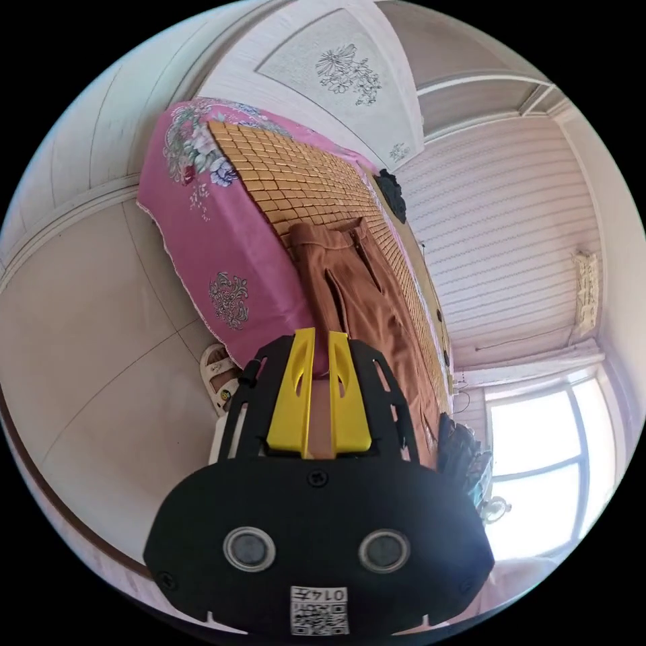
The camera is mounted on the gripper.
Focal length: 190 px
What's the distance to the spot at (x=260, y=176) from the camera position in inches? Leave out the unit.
10.0
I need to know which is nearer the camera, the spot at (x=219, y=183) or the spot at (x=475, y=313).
spot at (x=219, y=183)
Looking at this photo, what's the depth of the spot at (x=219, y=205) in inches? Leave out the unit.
9.1
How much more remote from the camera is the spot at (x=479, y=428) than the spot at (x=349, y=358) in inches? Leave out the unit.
56.8
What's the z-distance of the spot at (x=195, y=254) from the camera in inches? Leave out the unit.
12.5
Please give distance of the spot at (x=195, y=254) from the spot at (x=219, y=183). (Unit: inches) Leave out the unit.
6.3
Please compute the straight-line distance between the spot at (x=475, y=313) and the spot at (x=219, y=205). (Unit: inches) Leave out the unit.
98.2
